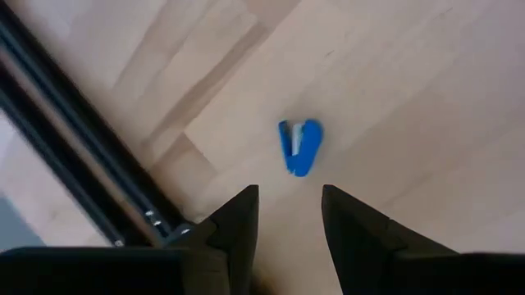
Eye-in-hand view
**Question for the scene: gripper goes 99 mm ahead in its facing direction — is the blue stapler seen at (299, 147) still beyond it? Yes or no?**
No.

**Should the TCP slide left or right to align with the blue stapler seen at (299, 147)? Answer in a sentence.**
To reach the blue stapler seen at (299, 147), the hand has to go right.

